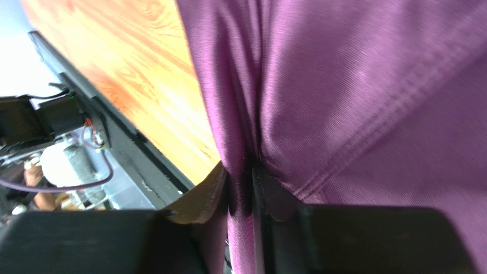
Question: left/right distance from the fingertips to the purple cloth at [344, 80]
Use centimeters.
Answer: right by 4.1 cm

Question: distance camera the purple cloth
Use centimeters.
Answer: approx. 9.4 cm

